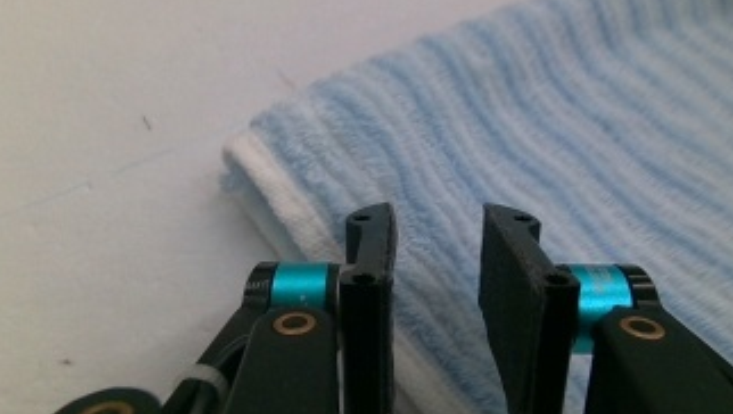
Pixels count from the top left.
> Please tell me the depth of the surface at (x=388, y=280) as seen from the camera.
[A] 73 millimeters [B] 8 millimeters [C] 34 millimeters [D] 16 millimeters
A
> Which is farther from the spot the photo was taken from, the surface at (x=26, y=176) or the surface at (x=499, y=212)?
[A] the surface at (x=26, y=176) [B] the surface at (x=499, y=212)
A
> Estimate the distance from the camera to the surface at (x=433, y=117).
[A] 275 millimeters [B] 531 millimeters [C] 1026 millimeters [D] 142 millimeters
D
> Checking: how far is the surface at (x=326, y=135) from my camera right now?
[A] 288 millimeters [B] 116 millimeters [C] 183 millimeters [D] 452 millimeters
B
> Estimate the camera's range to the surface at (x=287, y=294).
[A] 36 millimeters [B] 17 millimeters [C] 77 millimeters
C
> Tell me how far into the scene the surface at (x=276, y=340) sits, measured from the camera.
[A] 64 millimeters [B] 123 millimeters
A
